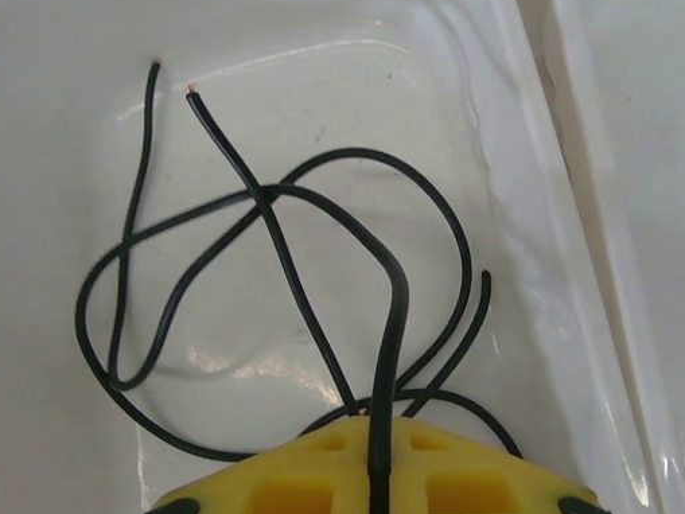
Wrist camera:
Does the camera see the surface at (x=485, y=58) from a shorter distance than the surface at (x=429, y=351)?
[A] Yes
[B] No
Answer: A
What's the range from the camera to the surface at (x=140, y=481)?
[A] 12.1 cm
[B] 18.1 cm
Answer: B
Please report the distance between the lens and the surface at (x=399, y=237).
[A] 27.8 cm
[B] 18.1 cm
[C] 11.8 cm
Answer: B
Depth estimate for the surface at (x=121, y=420), please.
[A] 11.6 cm
[B] 18.4 cm
[C] 4.6 cm
[D] 7.3 cm
Answer: B
Please tell me the depth of the surface at (x=376, y=160) as seen from the camera.
[A] 12.1 cm
[B] 18.7 cm
Answer: B
If I'm looking through this camera, how far away is the surface at (x=90, y=160)?
[A] 8.3 cm
[B] 12.7 cm
[C] 5.4 cm
[D] 19.5 cm
Answer: D
